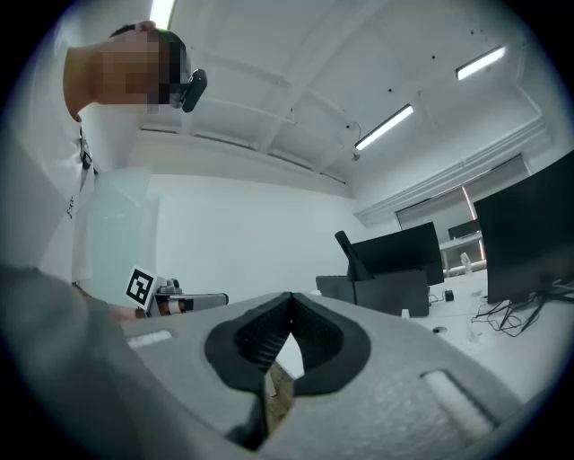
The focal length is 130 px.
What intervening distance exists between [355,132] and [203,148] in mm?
3133

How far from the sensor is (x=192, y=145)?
1.94 metres

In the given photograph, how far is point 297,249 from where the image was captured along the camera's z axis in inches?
84.63

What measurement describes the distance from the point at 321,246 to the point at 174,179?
260.3 centimetres

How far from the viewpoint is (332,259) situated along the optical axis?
2475 mm

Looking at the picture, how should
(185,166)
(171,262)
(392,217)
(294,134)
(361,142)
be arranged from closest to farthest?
1. (171,262)
2. (185,166)
3. (361,142)
4. (294,134)
5. (392,217)

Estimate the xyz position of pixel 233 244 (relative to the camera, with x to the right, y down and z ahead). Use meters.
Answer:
(-0.711, 0.225, 1.682)

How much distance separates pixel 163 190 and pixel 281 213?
1773mm

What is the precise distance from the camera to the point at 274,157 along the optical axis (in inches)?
109.36

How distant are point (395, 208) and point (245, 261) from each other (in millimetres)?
3649

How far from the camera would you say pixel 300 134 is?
250.6cm

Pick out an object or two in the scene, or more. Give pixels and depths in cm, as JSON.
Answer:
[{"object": "lamp", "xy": [355, 257], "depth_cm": 55.5}]

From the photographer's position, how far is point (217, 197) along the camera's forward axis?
1766 millimetres

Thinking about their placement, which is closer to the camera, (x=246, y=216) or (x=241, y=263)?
(x=241, y=263)

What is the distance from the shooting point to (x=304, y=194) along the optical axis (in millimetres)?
2674

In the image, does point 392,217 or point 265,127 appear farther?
point 392,217

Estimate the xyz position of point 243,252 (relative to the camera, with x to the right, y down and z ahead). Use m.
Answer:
(-0.589, 0.334, 1.716)

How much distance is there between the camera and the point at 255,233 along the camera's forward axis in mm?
1886
